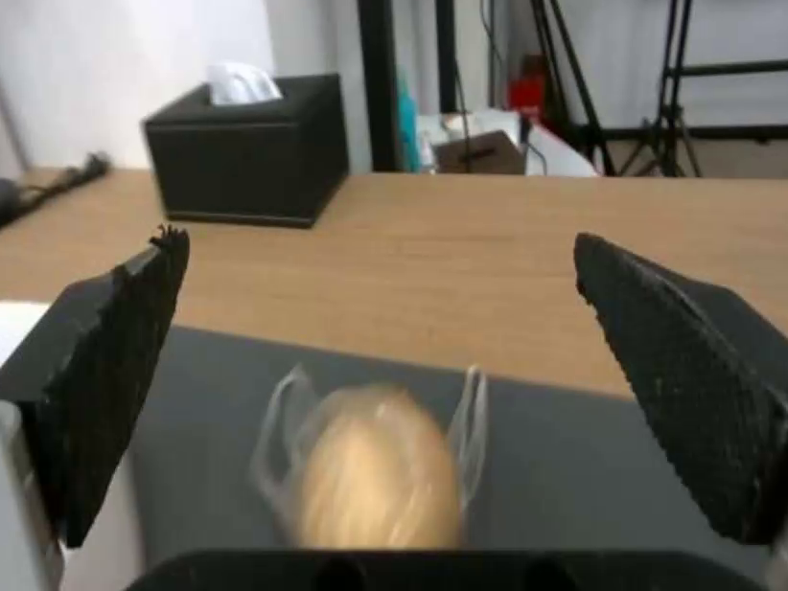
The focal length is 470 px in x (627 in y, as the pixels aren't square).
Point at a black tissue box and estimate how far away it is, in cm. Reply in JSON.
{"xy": [264, 163], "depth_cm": 51.4}
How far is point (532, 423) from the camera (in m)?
0.283
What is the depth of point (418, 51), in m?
1.243
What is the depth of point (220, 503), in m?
0.278
